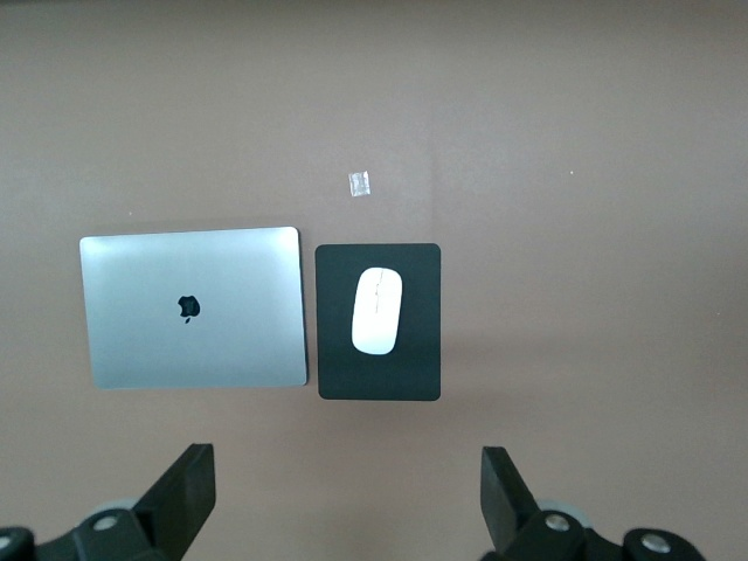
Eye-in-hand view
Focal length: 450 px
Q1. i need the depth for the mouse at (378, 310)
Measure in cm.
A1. Around 58.0 centimetres.

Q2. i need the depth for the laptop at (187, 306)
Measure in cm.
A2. Around 60.7 centimetres.

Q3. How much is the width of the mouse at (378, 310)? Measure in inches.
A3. Around 2.3 inches.

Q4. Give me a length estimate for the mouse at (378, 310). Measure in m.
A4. Around 0.112 metres.

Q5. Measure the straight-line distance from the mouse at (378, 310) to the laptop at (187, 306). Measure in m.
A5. Around 0.257 metres.

